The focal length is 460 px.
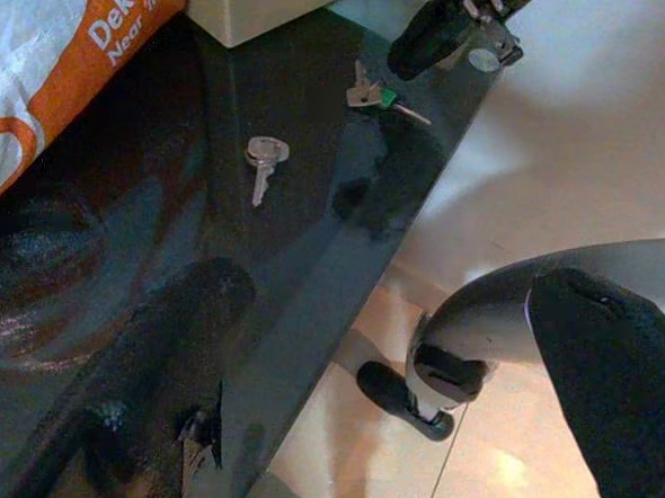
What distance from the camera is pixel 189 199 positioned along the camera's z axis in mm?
292

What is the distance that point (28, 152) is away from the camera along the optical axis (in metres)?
0.250

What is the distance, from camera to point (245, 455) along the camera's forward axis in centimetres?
23.7

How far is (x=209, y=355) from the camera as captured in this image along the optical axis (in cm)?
7.9

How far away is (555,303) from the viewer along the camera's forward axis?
0.093 m

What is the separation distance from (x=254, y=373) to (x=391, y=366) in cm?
66.4

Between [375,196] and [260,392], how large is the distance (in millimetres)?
151

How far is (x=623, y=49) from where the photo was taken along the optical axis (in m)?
0.439

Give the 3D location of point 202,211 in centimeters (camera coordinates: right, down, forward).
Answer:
(-8.1, -2.4, 29.0)

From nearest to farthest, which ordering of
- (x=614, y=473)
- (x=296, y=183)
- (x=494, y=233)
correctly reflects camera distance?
1. (x=614, y=473)
2. (x=296, y=183)
3. (x=494, y=233)

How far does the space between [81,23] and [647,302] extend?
285 millimetres

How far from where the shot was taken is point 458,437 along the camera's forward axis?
855 mm

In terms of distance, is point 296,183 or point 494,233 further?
point 494,233

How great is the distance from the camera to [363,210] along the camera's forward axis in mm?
314

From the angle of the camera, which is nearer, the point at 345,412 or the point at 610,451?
the point at 610,451

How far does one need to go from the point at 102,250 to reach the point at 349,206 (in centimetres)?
15.5

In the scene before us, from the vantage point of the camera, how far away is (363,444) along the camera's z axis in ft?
2.719

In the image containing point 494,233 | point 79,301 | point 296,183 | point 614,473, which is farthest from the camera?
point 494,233

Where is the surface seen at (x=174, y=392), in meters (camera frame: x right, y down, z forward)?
(-0.023, 0.021, 0.068)

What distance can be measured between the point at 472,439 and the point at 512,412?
3.85 inches

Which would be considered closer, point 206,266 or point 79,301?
point 206,266

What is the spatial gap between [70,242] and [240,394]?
131 millimetres

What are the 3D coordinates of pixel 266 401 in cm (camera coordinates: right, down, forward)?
(-3.6, 8.3, 25.0)
